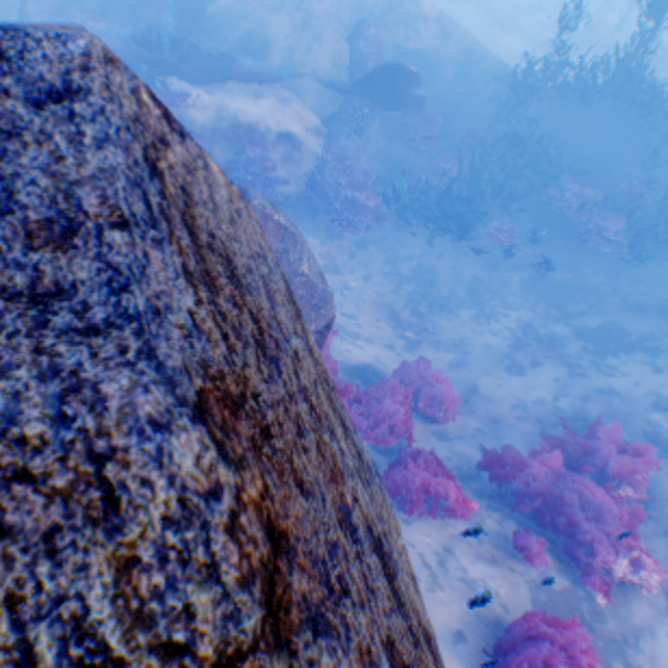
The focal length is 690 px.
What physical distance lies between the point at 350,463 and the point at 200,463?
1.06m

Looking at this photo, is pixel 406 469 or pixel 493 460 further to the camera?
pixel 493 460

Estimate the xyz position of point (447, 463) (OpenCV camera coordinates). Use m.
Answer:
(1.60, 1.78, 9.66)

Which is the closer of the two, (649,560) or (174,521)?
(174,521)

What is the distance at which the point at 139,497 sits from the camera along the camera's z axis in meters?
1.33

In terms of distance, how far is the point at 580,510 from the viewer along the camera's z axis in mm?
8412

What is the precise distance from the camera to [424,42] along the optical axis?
67.5 feet

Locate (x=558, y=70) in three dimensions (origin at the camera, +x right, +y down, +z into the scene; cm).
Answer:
(624, -732, 1884)

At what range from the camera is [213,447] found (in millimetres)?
1500

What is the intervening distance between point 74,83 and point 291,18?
18245 mm

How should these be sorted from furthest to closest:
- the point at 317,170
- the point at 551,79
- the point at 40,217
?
the point at 551,79 → the point at 317,170 → the point at 40,217

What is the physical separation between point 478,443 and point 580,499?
217 centimetres

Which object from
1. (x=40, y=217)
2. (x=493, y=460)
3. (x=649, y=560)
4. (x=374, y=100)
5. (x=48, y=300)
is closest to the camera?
(x=48, y=300)

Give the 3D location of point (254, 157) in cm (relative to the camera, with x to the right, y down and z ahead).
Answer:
(-177, -403, 1567)

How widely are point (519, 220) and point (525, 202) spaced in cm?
99

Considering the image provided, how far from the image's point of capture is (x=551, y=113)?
18.4m

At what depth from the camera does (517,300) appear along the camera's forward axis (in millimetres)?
14820

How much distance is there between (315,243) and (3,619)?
15.1 m

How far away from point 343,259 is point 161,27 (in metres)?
9.22

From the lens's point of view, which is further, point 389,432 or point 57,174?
point 389,432

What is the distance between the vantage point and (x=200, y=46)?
17373 mm

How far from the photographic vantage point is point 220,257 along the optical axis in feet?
6.63

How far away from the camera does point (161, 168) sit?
6.29 feet
